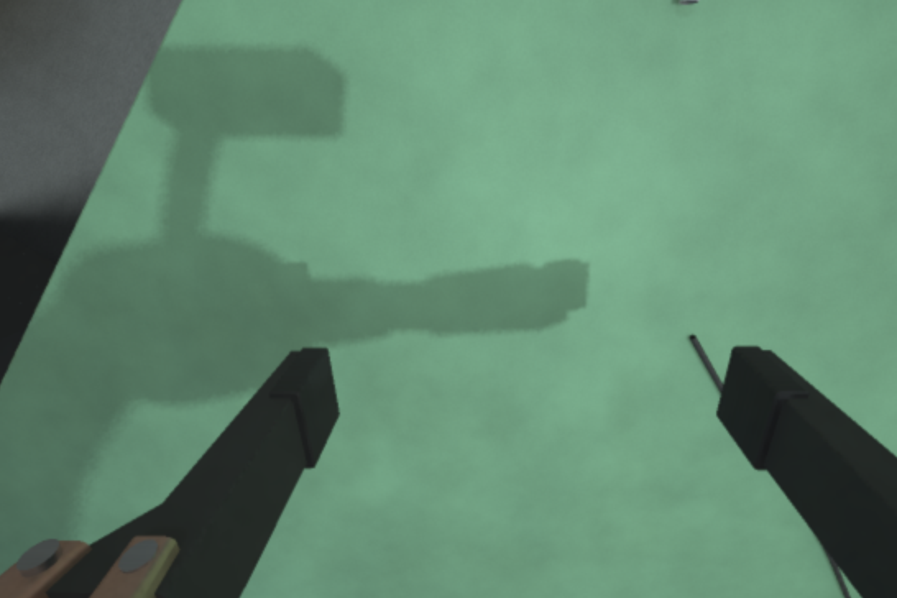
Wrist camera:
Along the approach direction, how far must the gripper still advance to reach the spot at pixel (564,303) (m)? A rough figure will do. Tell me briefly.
Around 0.07 m to go.

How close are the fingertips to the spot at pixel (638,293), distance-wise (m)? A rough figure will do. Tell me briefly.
About 0.10 m.

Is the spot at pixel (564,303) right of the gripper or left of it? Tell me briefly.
Right.

